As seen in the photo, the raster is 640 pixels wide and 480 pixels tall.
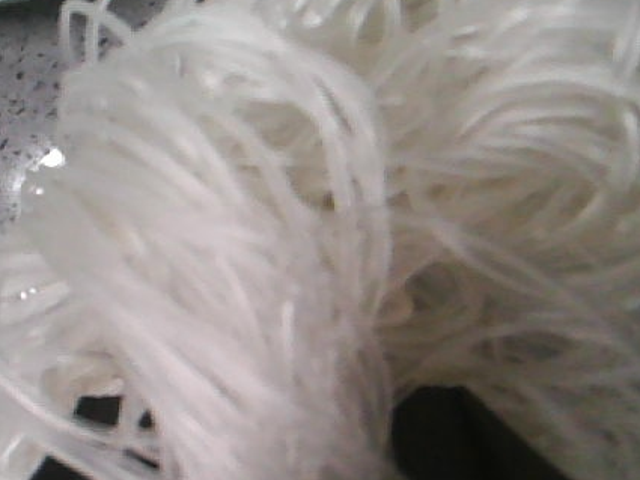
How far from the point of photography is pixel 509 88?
0.13 metres

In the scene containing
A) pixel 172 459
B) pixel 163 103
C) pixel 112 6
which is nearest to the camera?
pixel 172 459

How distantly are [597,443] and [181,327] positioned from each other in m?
0.07

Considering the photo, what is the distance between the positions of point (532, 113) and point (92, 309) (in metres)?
0.08

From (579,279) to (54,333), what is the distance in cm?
8.6

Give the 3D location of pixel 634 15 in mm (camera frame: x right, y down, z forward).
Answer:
(54, -39, 136)

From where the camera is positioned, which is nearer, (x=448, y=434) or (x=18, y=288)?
(x=448, y=434)

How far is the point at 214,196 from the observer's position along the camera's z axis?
0.324ft

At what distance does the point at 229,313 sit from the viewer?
9.3 cm

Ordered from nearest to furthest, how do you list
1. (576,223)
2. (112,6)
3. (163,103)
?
(163,103), (576,223), (112,6)

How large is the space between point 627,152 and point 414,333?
1.97 inches

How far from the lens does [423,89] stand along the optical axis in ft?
0.41

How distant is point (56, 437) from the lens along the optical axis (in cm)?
9.1

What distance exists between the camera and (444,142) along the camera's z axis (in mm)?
124

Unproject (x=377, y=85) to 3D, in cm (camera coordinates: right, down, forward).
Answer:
(0.9, -2.5, 12.3)

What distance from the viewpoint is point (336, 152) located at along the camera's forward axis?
112 millimetres

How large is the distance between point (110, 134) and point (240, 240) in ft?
0.09

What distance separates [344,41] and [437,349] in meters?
0.05

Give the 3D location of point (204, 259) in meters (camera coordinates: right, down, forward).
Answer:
(-0.015, 0.003, 0.095)

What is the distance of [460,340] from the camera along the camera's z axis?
0.379 feet

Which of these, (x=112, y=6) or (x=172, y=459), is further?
(x=112, y=6)

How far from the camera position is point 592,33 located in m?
0.13

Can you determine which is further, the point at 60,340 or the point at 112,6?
the point at 112,6
